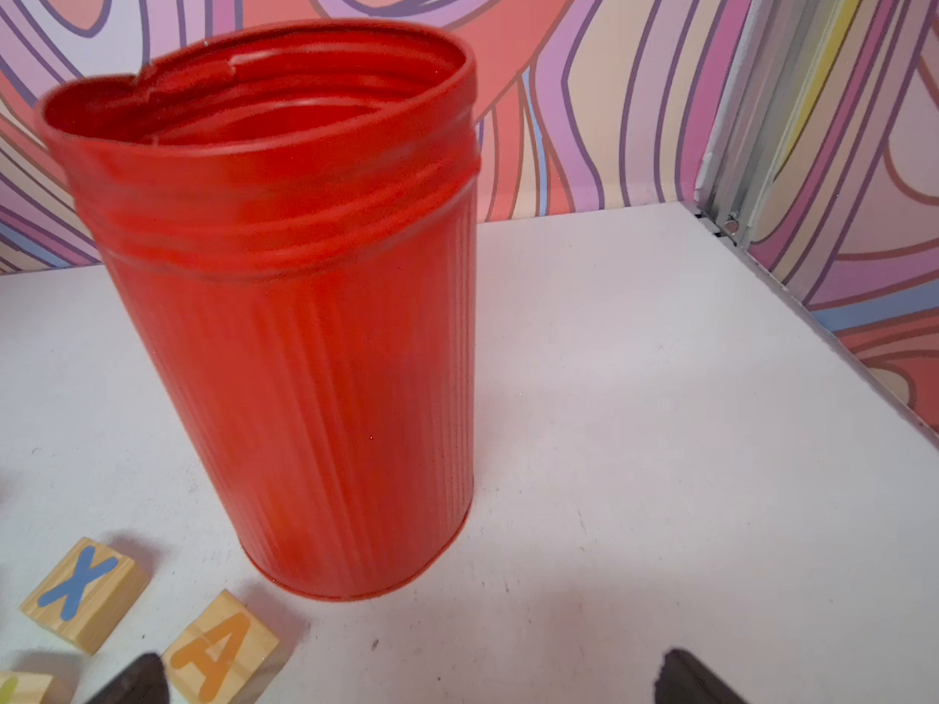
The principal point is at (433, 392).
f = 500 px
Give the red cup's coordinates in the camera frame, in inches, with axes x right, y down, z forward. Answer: [-1.0, -1.5, 3.6]
